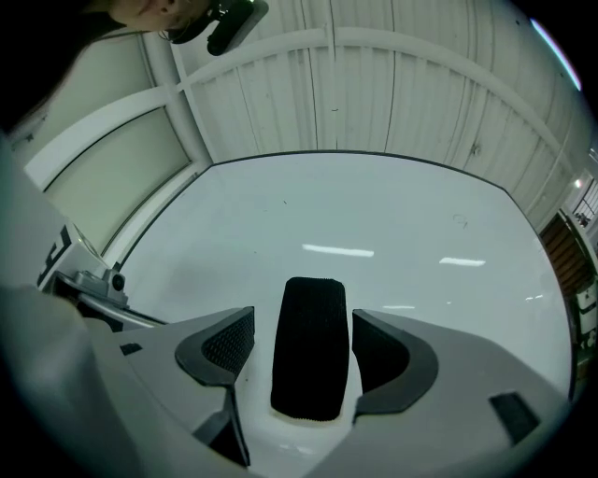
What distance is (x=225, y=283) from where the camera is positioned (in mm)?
160

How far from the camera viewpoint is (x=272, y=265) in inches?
6.53

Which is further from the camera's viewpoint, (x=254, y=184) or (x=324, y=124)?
(x=324, y=124)

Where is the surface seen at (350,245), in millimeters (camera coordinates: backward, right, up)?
(-167, 62, -9)

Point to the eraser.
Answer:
(309, 372)

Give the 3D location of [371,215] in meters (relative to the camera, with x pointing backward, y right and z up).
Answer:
(-0.191, 0.104, 0.032)

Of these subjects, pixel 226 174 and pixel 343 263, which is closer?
pixel 343 263

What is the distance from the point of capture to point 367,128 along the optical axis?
1.095 m

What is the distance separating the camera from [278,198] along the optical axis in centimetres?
24.5

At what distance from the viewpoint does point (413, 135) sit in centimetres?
102.5

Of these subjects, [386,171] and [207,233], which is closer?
[207,233]

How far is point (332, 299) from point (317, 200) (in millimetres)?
167

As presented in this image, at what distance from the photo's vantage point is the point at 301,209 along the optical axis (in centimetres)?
21.7

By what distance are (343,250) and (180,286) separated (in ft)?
0.769

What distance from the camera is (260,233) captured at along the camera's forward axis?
20.0 centimetres

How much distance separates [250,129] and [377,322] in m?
1.776

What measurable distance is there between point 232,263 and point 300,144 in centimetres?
154.5

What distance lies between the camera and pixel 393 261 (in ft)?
0.475
